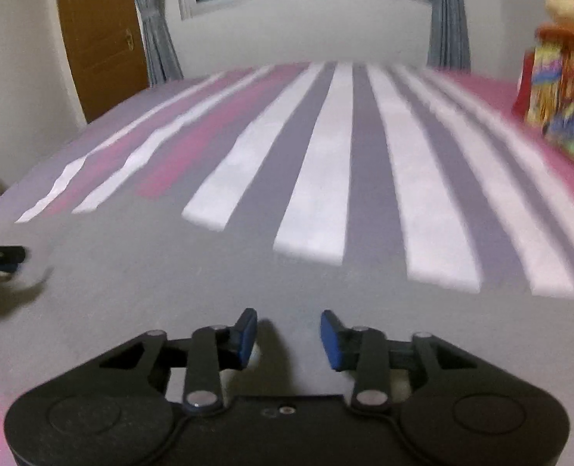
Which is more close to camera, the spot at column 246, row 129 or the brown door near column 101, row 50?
The spot at column 246, row 129

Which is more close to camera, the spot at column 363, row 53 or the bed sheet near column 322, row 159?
The bed sheet near column 322, row 159

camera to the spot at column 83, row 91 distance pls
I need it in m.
1.661m

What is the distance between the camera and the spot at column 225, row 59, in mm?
1576mm

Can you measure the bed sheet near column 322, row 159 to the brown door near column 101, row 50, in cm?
224.8cm

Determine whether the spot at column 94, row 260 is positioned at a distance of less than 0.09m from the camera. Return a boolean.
False

